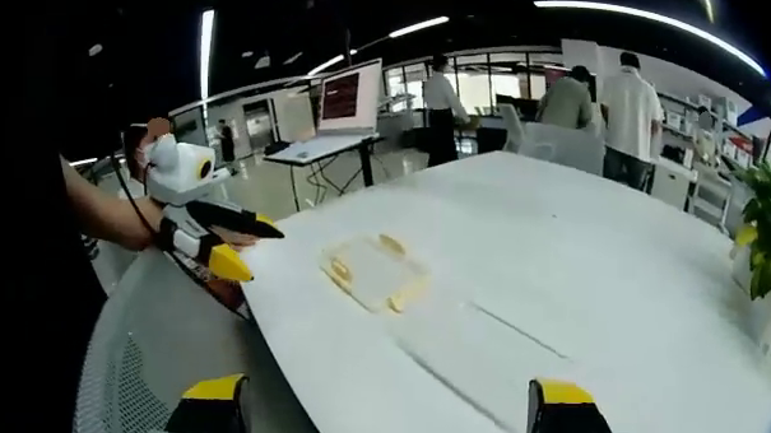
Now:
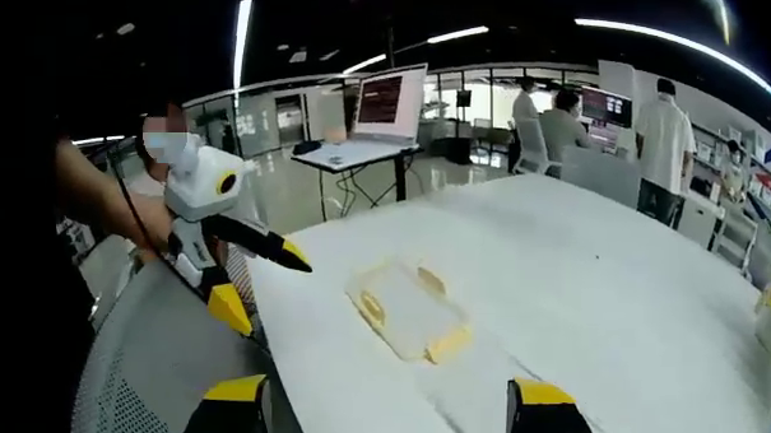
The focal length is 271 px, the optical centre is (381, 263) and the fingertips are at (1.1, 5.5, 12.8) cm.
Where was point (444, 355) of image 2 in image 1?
[406, 303]
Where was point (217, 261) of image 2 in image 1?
[208, 231]
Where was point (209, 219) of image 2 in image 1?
[191, 204]
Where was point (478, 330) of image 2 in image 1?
[438, 283]
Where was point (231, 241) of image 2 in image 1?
[211, 224]
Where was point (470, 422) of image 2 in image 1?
[434, 357]
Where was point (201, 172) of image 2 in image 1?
[183, 163]
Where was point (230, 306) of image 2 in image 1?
[229, 258]
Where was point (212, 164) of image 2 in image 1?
[190, 155]
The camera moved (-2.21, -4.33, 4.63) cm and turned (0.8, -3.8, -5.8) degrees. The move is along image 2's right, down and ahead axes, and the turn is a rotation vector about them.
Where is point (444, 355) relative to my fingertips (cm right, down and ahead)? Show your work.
Match in image 1: (406, 303)
Lens distortion: too large to triangulate
Estimated depth ≈ 29.1 cm
Right of the camera ≈ 7.2 cm
Down from the camera ≈ 10.4 cm
Offset = (right, down, depth) - fingertips = (7.2, 10.4, 29.1) - (1.1, 5.5, 12.8) = (6.1, 4.9, 16.3) cm
Between the fingers? no
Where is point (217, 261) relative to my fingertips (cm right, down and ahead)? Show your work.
Match in image 1: (208, 231)
Lens distortion: too large to triangulate
Estimated depth ≈ 25.3 cm
Right of the camera ≈ -17.7 cm
Down from the camera ≈ -0.2 cm
Offset = (right, down, depth) - fingertips = (-17.7, -0.2, 25.3) - (1.1, 5.5, 12.8) = (-18.8, -5.7, 12.5) cm
Between the fingers? no
